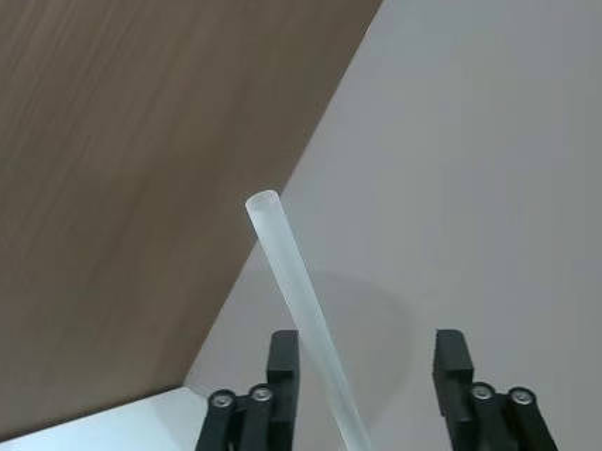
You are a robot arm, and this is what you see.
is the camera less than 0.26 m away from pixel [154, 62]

no

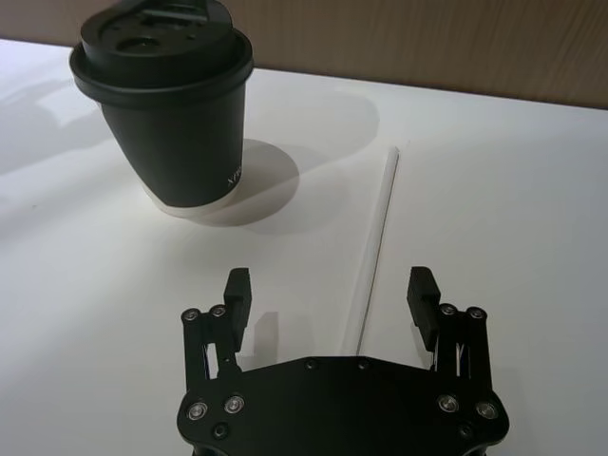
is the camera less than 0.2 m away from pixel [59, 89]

no

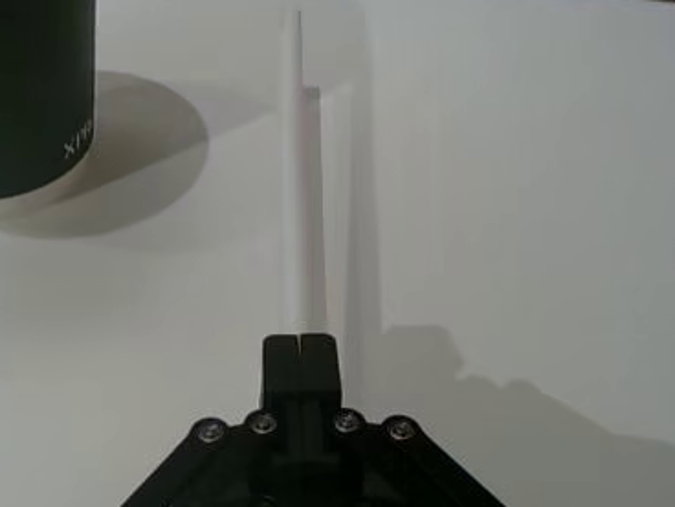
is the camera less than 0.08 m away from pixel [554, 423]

no

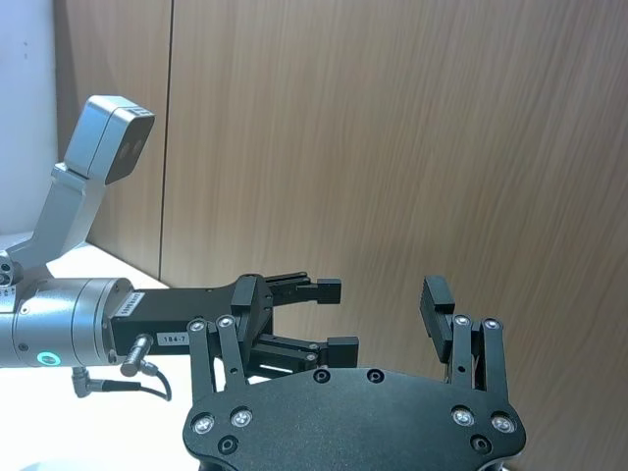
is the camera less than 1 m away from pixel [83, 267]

yes

